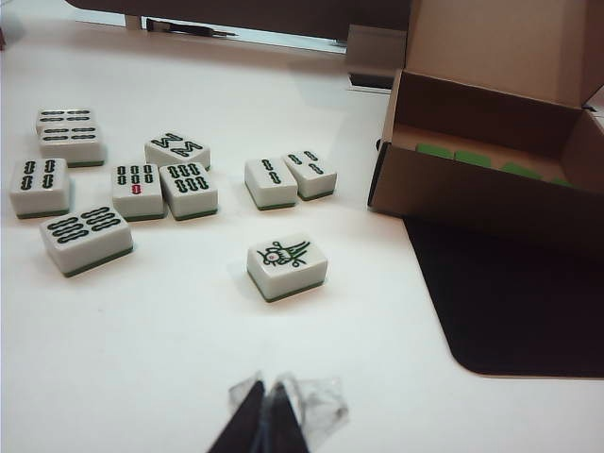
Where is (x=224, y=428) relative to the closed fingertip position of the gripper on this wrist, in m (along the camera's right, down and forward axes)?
(-0.031, 0.056, 0.105)

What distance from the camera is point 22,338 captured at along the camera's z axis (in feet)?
0.741

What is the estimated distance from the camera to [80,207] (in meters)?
0.315

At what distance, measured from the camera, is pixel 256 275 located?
0.884 feet

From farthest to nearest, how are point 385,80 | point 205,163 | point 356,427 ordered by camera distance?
1. point 385,80
2. point 205,163
3. point 356,427

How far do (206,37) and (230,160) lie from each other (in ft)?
1.214

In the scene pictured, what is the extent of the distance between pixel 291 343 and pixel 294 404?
0.036 metres

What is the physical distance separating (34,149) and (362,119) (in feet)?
1.102

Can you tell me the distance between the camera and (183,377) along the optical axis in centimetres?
22.1

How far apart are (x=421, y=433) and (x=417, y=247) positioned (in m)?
0.144

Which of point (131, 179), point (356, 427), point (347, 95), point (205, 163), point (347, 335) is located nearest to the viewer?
point (356, 427)

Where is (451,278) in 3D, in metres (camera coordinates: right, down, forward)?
(0.101, 0.036, 0.305)

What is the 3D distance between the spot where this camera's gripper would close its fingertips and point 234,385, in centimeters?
13.7

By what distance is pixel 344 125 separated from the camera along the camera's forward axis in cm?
48.9

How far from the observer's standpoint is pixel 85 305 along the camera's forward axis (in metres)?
0.248

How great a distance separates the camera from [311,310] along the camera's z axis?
0.878 ft

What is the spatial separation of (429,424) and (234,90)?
434 mm

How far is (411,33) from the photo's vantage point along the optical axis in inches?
19.03

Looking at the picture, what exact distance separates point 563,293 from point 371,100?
1.131 feet

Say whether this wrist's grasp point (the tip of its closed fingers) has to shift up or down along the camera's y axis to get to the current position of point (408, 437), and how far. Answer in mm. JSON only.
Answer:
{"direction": "down", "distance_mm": 66}

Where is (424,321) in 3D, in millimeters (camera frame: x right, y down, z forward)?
(73, 60, 274)

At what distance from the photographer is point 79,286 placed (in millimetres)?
258

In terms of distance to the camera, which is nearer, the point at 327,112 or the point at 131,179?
the point at 131,179

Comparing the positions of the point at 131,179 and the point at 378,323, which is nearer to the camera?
the point at 378,323

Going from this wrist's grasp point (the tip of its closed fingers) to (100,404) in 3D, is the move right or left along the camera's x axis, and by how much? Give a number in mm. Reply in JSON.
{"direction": "left", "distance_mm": 90}

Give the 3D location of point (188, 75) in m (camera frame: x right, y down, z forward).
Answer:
(-0.153, -0.190, 0.540)

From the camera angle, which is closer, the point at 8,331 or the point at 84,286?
the point at 8,331
